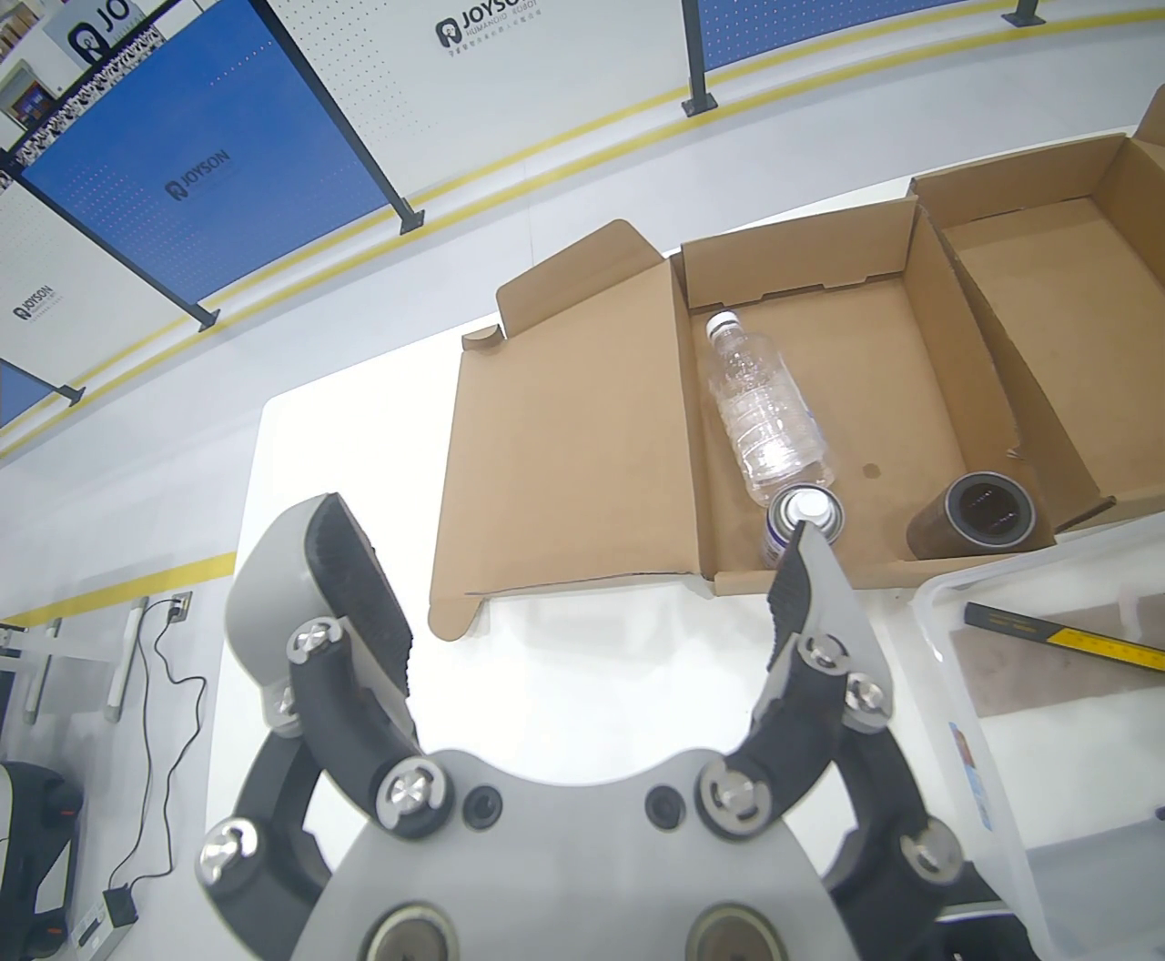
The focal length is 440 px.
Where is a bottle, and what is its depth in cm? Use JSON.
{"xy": [774, 435], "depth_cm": 33.4}
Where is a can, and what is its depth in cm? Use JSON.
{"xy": [798, 501], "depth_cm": 26.0}
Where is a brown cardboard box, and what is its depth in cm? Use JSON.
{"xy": [592, 461], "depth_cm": 38.6}
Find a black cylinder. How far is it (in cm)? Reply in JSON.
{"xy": [985, 511], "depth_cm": 27.1}
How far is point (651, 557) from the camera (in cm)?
32.7
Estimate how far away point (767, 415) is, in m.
0.339
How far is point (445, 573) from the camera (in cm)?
43.4
